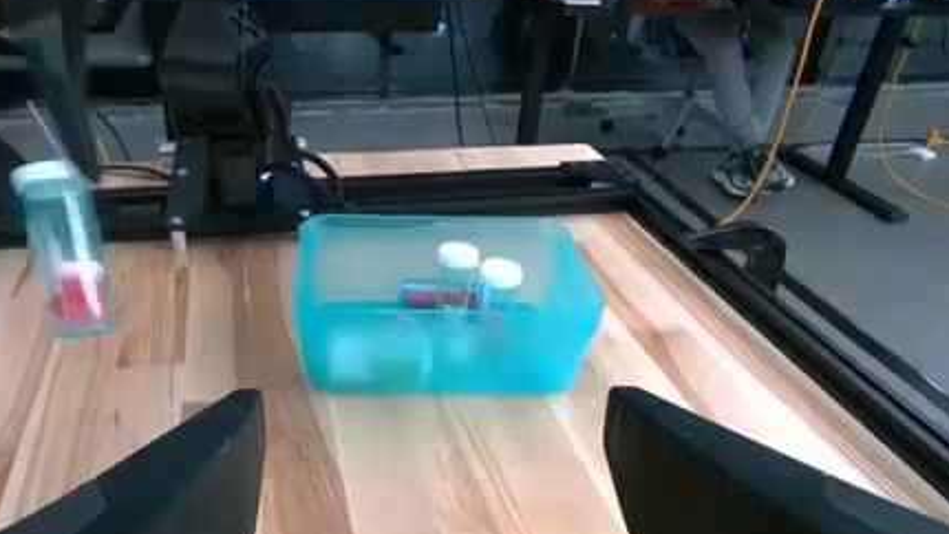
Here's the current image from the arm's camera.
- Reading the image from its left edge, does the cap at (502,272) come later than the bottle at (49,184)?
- yes
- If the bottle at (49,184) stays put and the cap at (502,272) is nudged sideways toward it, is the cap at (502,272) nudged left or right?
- left
